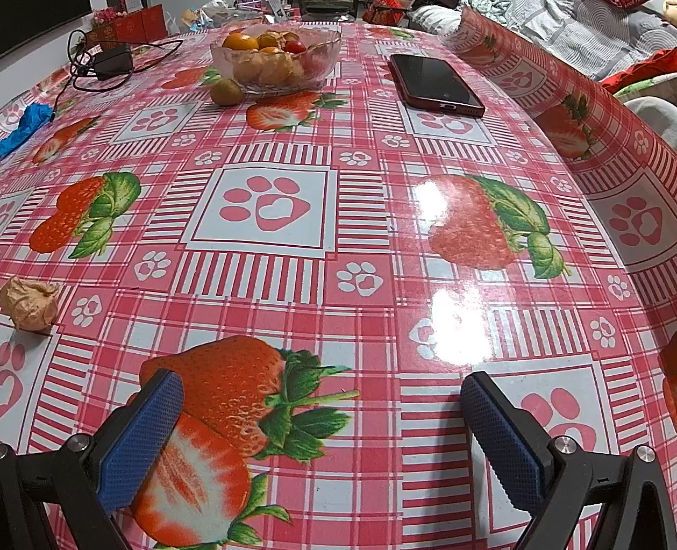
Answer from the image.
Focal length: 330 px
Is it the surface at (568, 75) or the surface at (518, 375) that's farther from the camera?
surface at (568, 75)
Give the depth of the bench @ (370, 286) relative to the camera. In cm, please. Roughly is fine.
14
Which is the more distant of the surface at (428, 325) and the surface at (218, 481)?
surface at (428, 325)
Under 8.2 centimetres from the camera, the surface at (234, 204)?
no
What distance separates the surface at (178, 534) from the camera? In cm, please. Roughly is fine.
7
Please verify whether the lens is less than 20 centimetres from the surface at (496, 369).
yes
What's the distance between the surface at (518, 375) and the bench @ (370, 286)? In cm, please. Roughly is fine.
7
